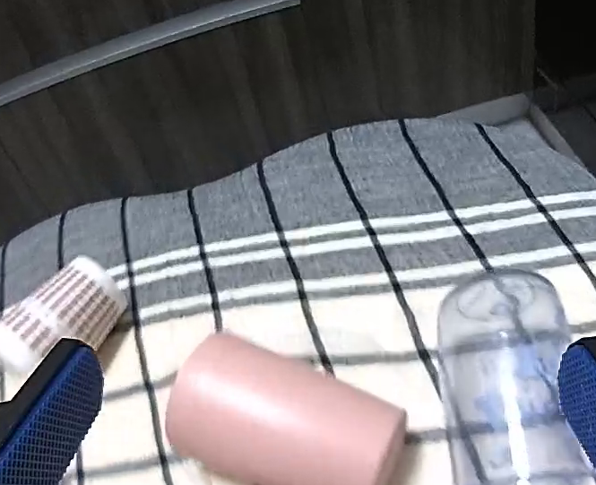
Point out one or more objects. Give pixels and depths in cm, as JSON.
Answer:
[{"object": "metal handle", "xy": [143, 49], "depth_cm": 83.6}, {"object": "pink cup", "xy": [287, 421], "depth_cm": 24.8}, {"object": "checked cloth", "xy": [367, 197], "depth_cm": 40.9}, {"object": "patterned paper cup", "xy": [63, 309], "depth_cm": 33.6}]

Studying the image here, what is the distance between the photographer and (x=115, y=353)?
0.371 metres

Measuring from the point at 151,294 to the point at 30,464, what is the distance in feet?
1.054

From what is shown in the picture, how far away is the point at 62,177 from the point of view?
0.993 metres

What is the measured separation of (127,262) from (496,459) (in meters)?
0.312

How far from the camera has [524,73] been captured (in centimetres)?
98.3

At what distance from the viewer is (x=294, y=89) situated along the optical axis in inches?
37.14

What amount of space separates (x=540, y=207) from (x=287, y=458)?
247 mm

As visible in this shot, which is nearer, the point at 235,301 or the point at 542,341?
the point at 542,341

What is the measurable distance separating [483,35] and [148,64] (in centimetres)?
59.5

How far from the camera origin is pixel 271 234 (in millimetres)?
410

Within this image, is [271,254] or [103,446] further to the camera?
[271,254]

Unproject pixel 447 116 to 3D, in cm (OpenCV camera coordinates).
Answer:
(29.4, -24.4, 103.9)

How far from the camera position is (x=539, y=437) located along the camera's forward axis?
8.44 inches

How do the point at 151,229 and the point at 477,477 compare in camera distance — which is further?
the point at 151,229

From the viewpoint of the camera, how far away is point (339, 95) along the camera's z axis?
968 mm

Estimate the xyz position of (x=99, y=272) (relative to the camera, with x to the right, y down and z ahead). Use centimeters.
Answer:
(-13.5, 2.3, 36.1)

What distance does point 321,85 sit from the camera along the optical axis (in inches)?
37.35
